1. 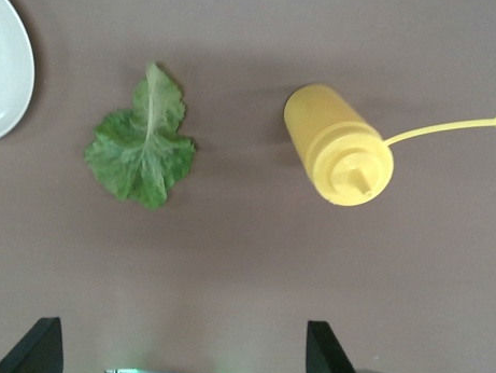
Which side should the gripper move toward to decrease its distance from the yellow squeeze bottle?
Right
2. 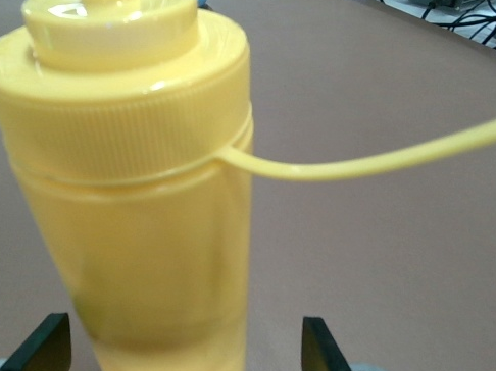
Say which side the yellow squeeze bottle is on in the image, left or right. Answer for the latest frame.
Left
